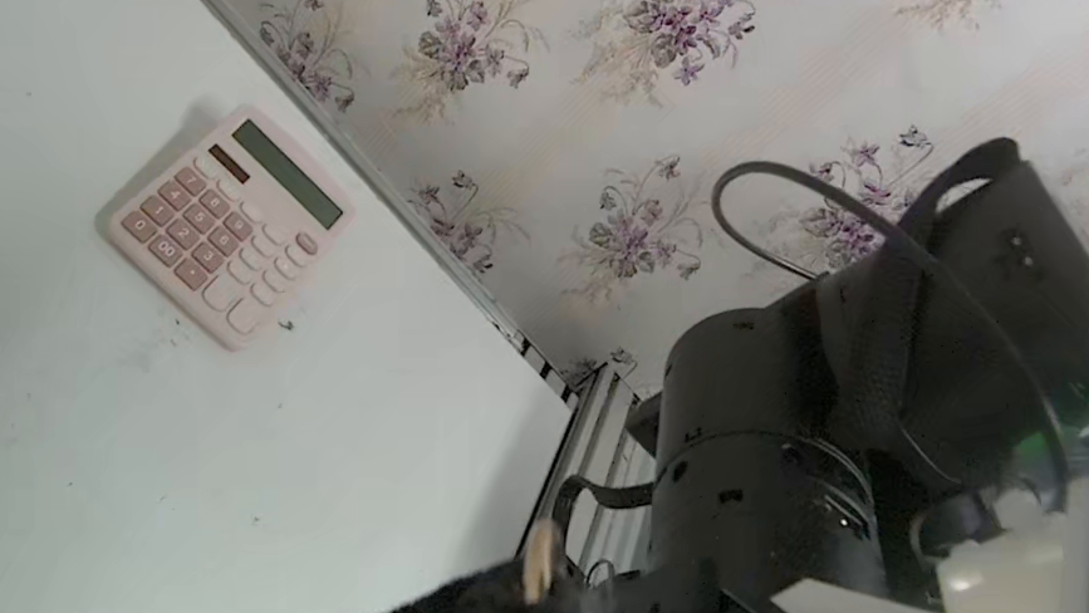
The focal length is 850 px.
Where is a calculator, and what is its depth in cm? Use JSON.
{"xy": [229, 224], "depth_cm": 58.9}
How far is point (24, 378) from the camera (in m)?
0.461
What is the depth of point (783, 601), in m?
0.166
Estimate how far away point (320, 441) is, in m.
0.572
